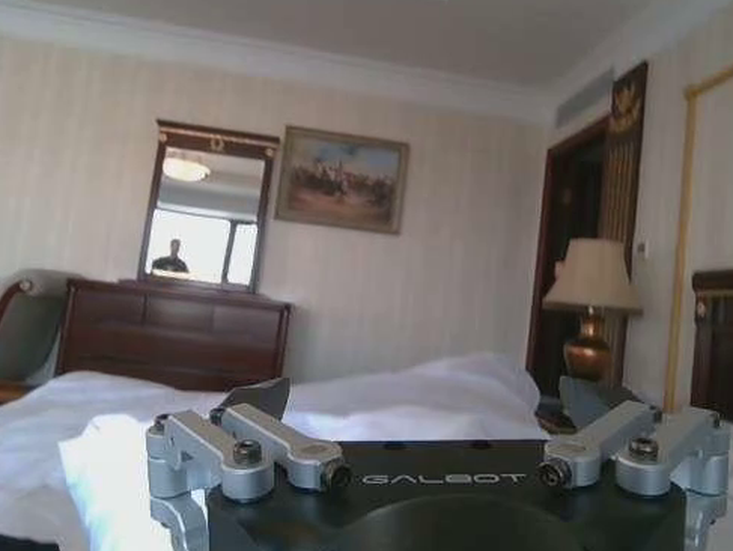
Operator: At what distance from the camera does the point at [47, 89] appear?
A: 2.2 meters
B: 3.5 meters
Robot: B
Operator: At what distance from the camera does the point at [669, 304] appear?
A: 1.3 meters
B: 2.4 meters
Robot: B
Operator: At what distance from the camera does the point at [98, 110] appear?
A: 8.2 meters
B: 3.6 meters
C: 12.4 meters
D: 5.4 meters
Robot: B
